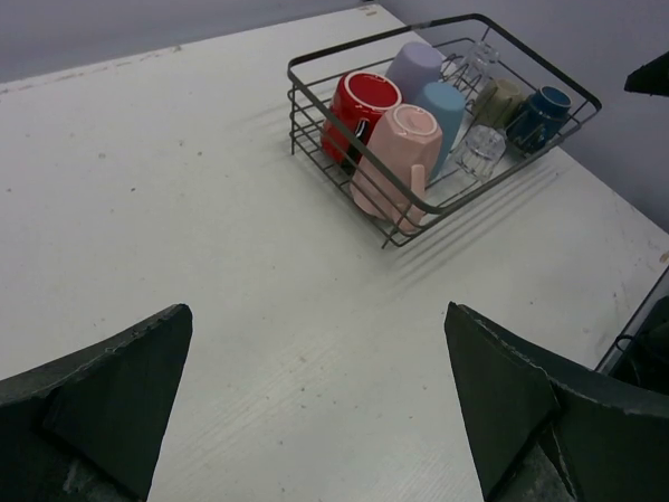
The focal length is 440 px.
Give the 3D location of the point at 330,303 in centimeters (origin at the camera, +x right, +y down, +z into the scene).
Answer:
(-0.5, 5.5, 45.7)

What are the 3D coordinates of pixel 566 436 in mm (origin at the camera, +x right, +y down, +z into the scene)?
(43, 35, 80)

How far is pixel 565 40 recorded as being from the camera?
706 mm

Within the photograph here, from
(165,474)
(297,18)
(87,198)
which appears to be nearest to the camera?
(165,474)

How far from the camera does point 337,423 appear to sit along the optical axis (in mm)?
390

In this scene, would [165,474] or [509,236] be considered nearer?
[165,474]

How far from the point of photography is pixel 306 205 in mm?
527

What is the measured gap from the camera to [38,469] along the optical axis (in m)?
0.078

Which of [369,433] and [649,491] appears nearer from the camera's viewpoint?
[649,491]

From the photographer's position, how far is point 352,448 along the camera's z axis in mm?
380

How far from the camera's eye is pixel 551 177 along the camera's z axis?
0.686 metres

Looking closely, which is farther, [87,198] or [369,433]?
[87,198]

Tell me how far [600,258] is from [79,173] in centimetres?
67.2

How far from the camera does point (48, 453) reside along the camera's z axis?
8.1cm

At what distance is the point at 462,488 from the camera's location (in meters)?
0.384

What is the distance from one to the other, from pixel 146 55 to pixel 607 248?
2.336 ft

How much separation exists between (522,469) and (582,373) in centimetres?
2.6

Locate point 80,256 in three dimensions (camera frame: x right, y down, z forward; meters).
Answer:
(-0.246, 0.006, 0.421)

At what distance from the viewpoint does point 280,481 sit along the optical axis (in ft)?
1.155

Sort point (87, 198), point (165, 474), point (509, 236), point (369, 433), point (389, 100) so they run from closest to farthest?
point (165, 474) < point (369, 433) < point (87, 198) < point (389, 100) < point (509, 236)

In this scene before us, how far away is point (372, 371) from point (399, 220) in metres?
0.154

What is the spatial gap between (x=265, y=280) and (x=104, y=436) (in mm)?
358

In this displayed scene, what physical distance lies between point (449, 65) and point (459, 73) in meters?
0.061
